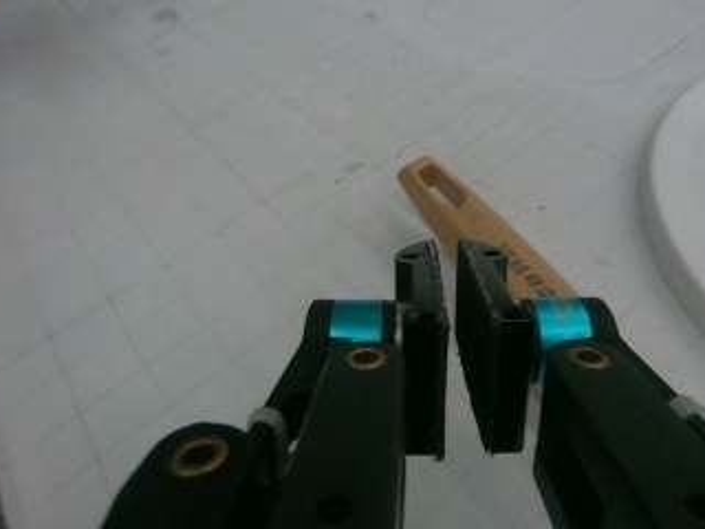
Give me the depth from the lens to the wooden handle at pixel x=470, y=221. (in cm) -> About 15.1 cm from the camera.
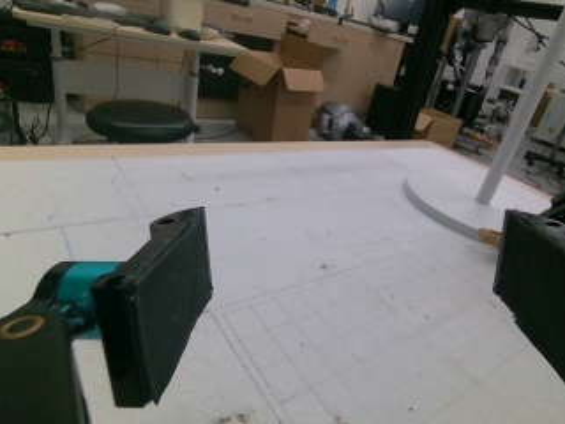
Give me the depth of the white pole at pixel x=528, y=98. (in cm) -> About 41.8 cm from the camera.
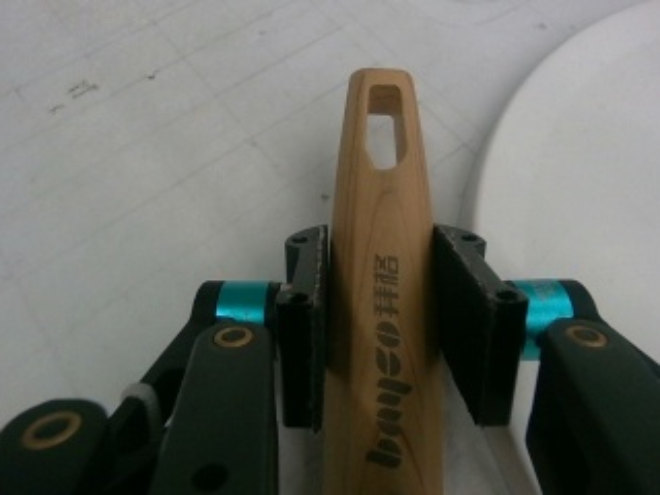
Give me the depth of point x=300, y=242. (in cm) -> About 8.9 cm from the camera.
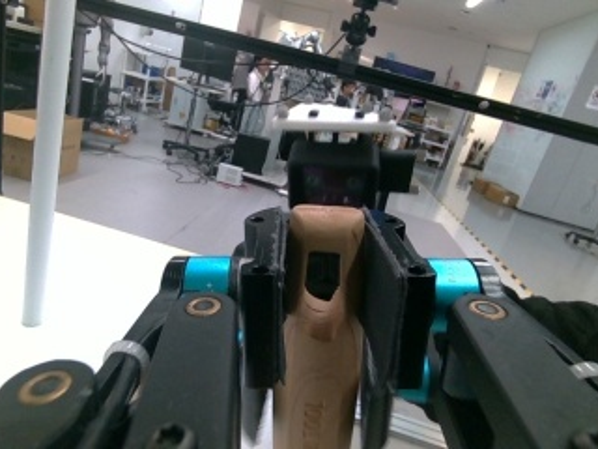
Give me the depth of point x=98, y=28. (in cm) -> About 303.7 cm from the camera.
